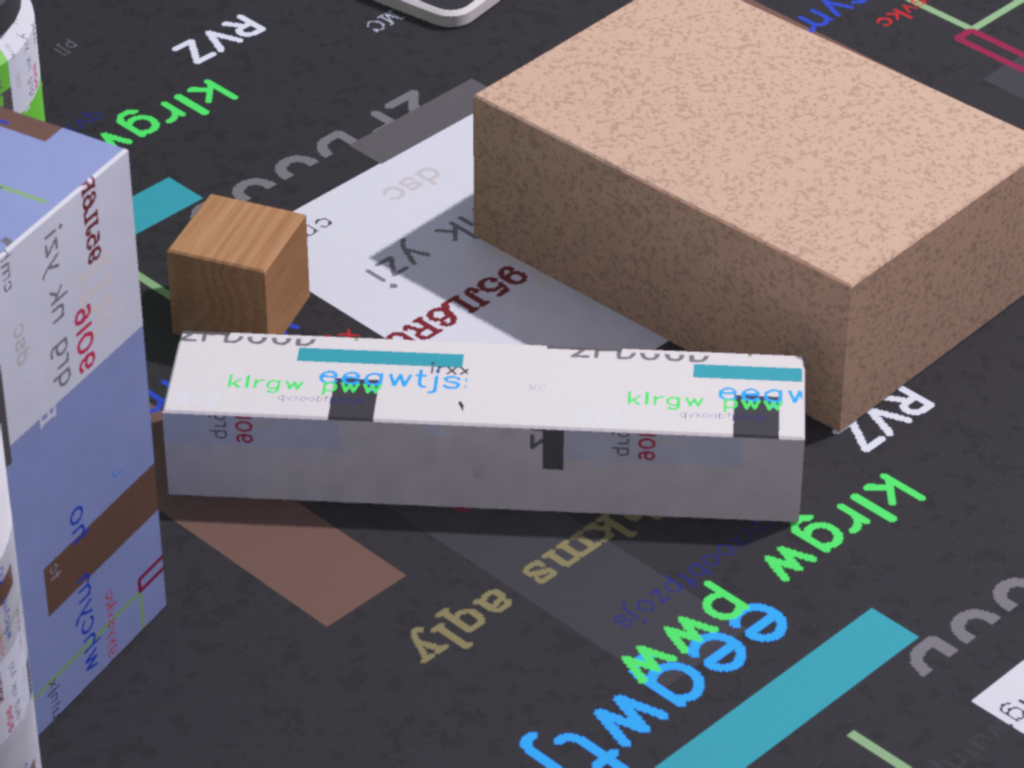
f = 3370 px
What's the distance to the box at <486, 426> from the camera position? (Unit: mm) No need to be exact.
approximately 1094 millimetres
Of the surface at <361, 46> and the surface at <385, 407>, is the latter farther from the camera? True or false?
false
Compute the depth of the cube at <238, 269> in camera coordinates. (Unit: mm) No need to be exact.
approximately 1162 millimetres
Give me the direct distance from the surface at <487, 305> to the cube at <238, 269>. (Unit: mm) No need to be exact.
approximately 96 millimetres
